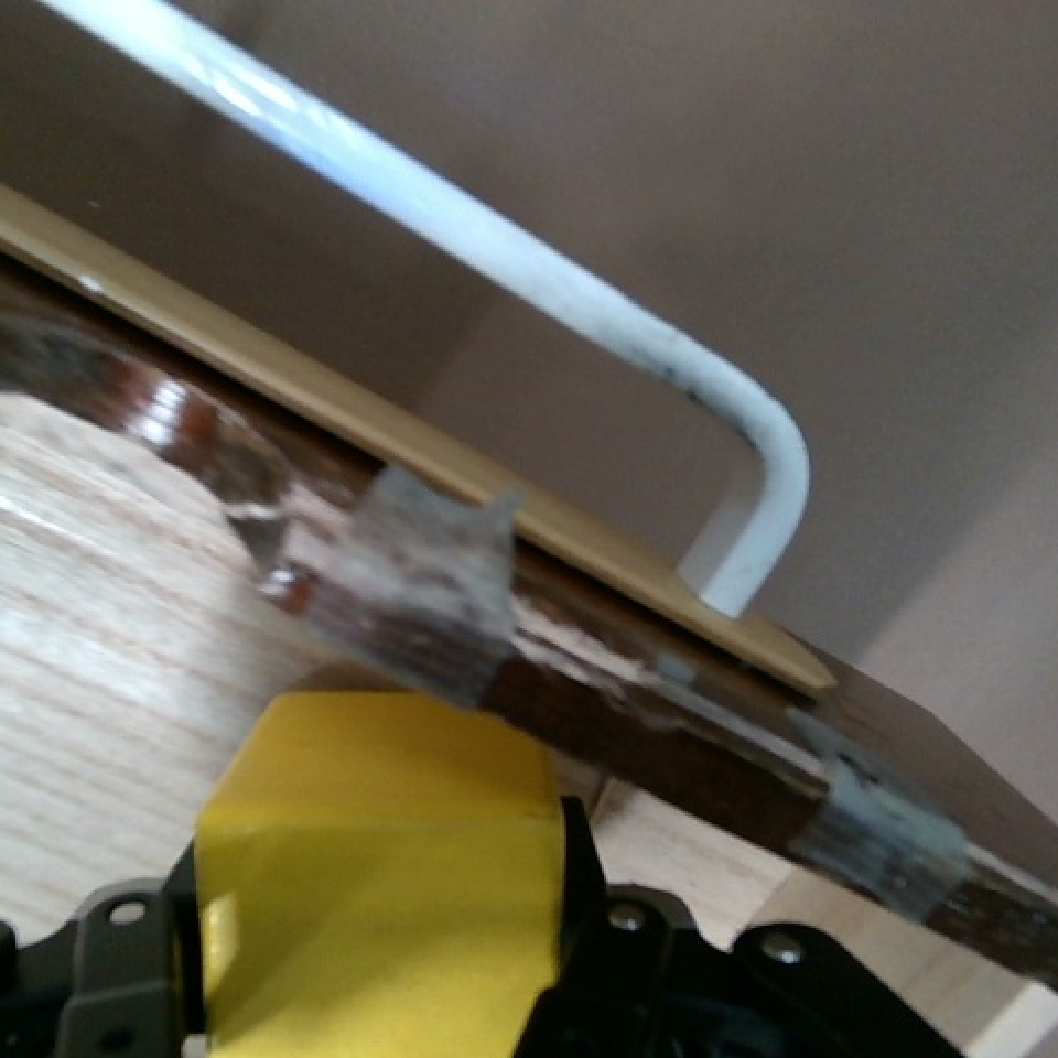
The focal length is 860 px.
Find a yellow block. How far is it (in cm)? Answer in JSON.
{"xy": [380, 836], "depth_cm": 11.7}
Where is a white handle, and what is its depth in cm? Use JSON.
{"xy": [743, 541], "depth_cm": 11.7}
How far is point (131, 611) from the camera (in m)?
0.154
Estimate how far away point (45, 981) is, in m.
0.107
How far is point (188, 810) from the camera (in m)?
0.172
